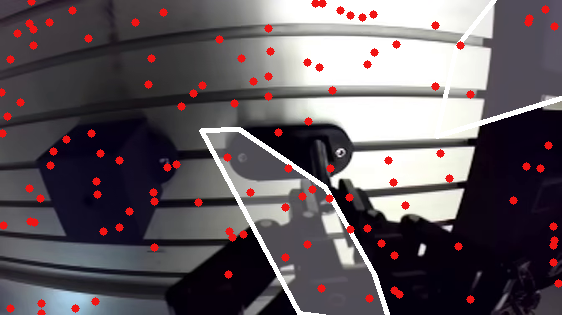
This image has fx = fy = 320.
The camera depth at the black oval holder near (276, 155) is 260mm.
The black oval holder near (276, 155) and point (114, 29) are 169mm apart.
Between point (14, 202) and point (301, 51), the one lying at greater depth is point (14, 202).
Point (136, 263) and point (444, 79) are 370mm apart.
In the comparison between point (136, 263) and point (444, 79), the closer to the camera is point (444, 79).
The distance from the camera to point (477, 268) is 95mm.
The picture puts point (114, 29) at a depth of 220mm.
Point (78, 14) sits 210mm from the camera.
